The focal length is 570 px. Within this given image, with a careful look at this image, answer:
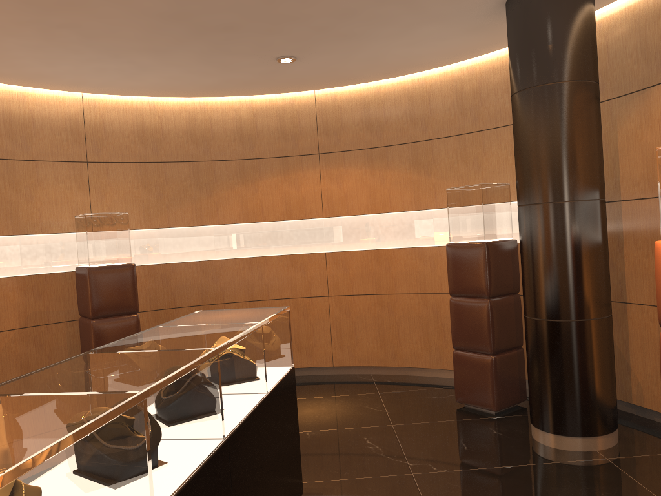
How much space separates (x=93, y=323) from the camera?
5316 mm

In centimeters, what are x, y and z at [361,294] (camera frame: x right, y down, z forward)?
(35, 53, 660)

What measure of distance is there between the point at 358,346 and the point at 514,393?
2.06 metres

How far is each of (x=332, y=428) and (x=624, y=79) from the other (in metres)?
3.71

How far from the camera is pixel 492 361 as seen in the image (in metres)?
4.91

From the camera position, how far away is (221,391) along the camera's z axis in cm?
231

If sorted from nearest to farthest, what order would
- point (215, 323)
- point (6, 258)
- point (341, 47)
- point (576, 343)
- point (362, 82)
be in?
point (215, 323) < point (576, 343) < point (341, 47) < point (6, 258) < point (362, 82)

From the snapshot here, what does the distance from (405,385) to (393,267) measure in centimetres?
130

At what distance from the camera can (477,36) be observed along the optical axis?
5.06 meters

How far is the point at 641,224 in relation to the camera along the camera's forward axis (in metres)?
4.48

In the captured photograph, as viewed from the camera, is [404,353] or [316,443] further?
[404,353]

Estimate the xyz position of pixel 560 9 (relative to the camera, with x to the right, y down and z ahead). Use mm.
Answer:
(1597, -1655, 3972)

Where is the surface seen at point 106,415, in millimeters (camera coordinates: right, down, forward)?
(-582, 435, 1485)

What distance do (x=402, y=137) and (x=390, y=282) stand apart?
1625 mm

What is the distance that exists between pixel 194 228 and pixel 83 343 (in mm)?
1784

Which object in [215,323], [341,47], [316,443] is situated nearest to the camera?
[215,323]

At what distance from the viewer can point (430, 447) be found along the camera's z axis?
4.32 metres

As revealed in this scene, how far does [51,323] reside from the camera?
5.86m

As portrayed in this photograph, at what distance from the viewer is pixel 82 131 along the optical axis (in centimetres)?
609

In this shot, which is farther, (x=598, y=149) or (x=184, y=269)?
(x=184, y=269)

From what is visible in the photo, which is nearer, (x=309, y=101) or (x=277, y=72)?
(x=277, y=72)

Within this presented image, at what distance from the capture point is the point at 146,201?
642cm

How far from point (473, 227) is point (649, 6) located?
2.11 metres
